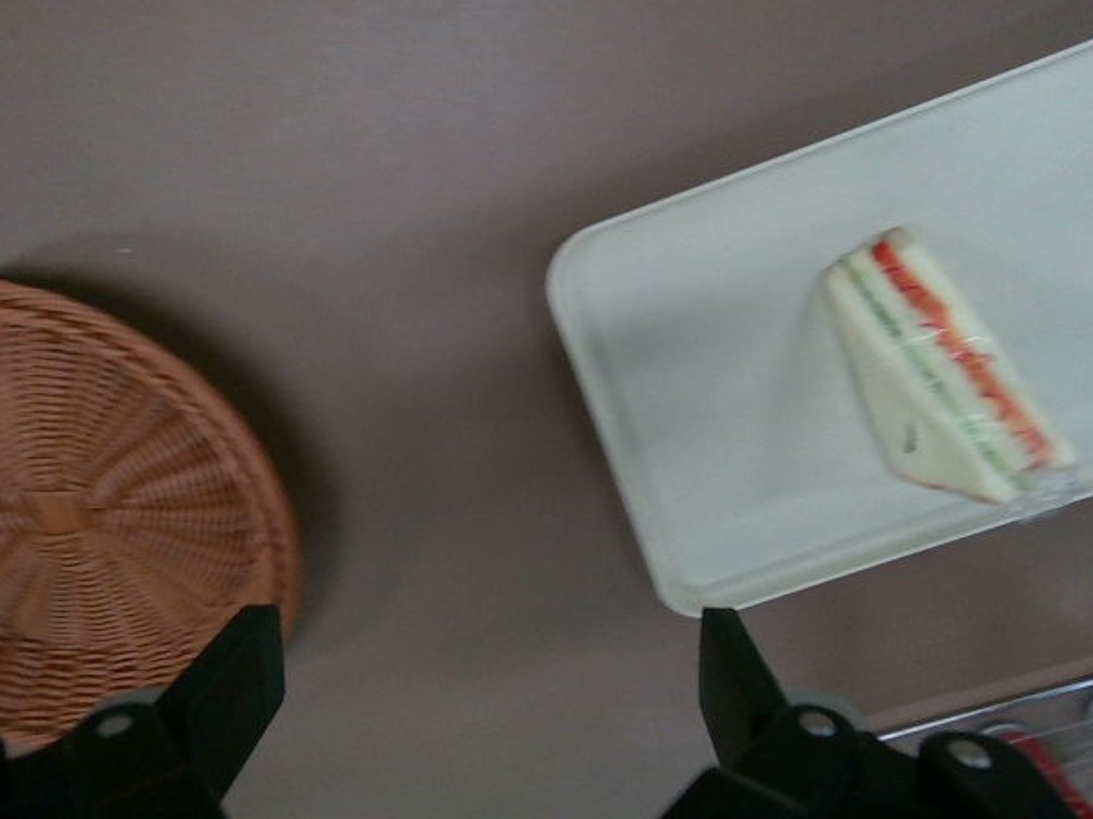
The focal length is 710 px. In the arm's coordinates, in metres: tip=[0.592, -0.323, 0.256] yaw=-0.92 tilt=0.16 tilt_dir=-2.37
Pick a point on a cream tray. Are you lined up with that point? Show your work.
Cream tray: at (728, 346)
Spot straight below the gripper: (515, 339)
Offset right in the picture ≈ 0.122 m
Offset up in the picture ≈ -0.006 m
Picture right, in the arm's axes = (cos(yaw), sin(yaw)) = (cos(-0.92), sin(-0.92)) = (0.606, -0.796)
Picture up, in the arm's axes = (-sin(yaw), cos(yaw)) = (0.796, 0.606)
Move = offset right * picture right + offset up * picture up = 0.122 * (0.606, -0.796) + (-0.006) * (0.796, 0.606) = (0.069, -0.101) m
New position = tip + move = (0.592, -0.323) + (0.069, -0.101) = (0.661, -0.424) m
Length of the move = sqrt(0.069^2 + (-0.101)^2) = 0.122 m
Lined up (within 0.02 m)? 0.122 >= 0.02, so no
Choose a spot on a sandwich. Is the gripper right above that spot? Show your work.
Sandwich: at (947, 373)
Spot straight below the gripper: (515, 339)
Offset right in the picture ≈ 0.212 m
Offset up in the picture ≈ -0.003 m
Picture right, in the arm's axes = (cos(yaw), sin(yaw)) = (cos(-0.92), sin(-0.92)) = (0.606, -0.796)
Picture up, in the arm's axes = (-sin(yaw), cos(yaw)) = (0.796, 0.606)
Move = offset right * picture right + offset up * picture up = 0.212 * (0.606, -0.796) + (-0.003) * (0.796, 0.606) = (0.126, -0.171) m
New position = tip + move = (0.592, -0.323) + (0.126, -0.171) = (0.718, -0.494) m
Length of the move = sqrt(0.126^2 + (-0.171)^2) = 0.212 m
Lined up (within 0.02 m)? 0.212 >= 0.02, so no
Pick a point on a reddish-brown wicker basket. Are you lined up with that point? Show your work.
Reddish-brown wicker basket: at (90, 490)
Spot straight below the gripper: (515, 339)
Offset right in the picture ≈ -0.252 m
Offset up in the picture ≈ -0.082 m
Picture right, in the arm's axes = (cos(yaw), sin(yaw)) = (cos(-0.92), sin(-0.92)) = (0.606, -0.796)
Picture up, in the arm's axes = (-sin(yaw), cos(yaw)) = (0.796, 0.606)
Move = offset right * picture right + offset up * picture up = -0.252 * (0.606, -0.796) + (-0.082) * (0.796, 0.606) = (-0.218, 0.151) m
New position = tip + move = (0.592, -0.323) + (-0.218, 0.151) = (0.374, -0.172) m
Length of the move = sqrt((-0.218)^2 + 0.151^2) = 0.265 m
Lined up (within 0.02 m)? 0.265 >= 0.02, so no
